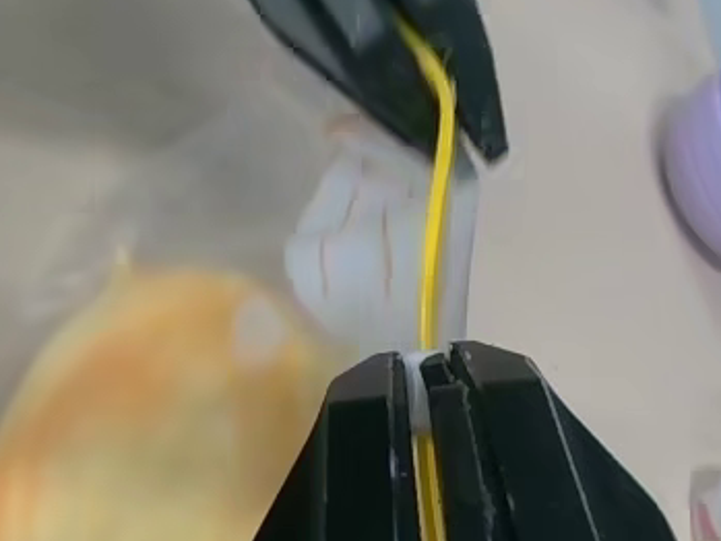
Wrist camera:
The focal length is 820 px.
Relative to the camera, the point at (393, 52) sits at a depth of 13.4cm.
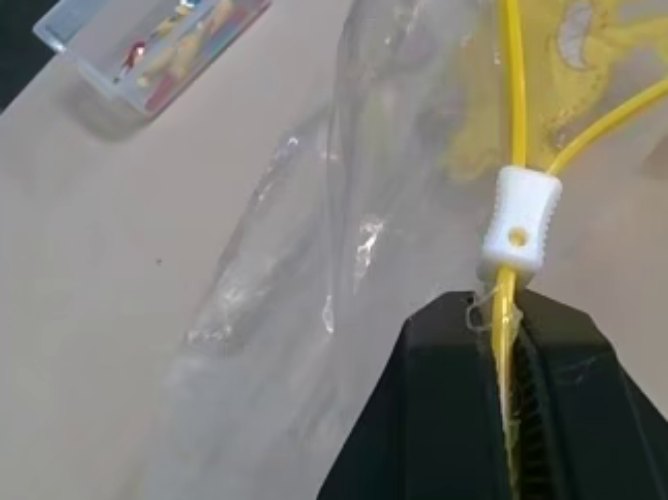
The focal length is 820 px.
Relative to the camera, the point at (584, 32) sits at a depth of 13.9cm.
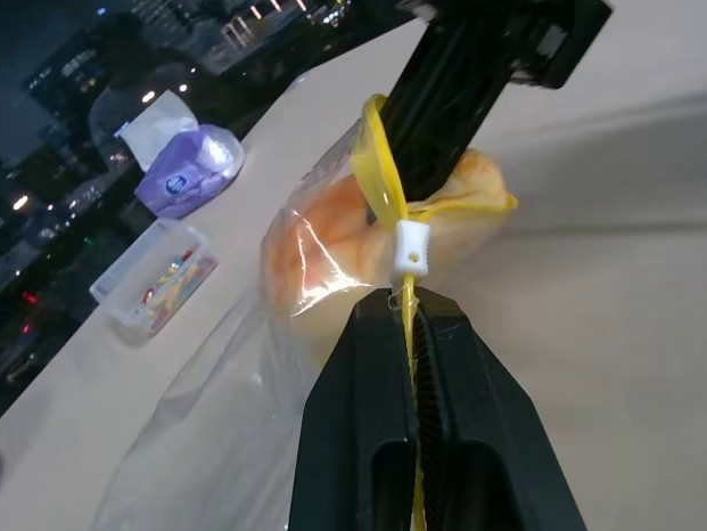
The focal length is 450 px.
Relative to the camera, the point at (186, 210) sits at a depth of 55.8cm.
